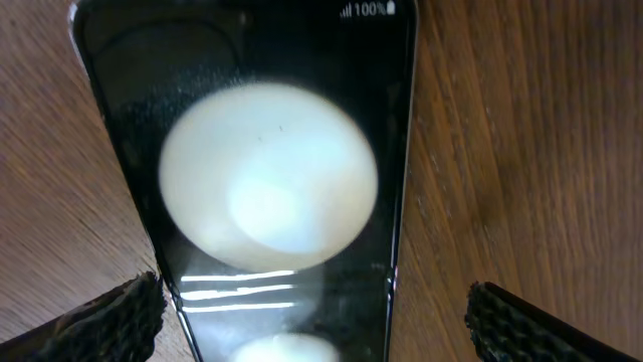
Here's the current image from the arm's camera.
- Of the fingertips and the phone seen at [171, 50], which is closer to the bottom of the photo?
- The fingertips are nearer the bottom of the photo than the phone seen at [171, 50].
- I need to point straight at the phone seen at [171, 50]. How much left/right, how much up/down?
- Getting the TCP in line with the phone takes 0.032 meters left and 0.067 meters up.
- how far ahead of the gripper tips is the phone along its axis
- Only counting the approach direction, the phone is forward of the fingertip plane by 0.006 meters.
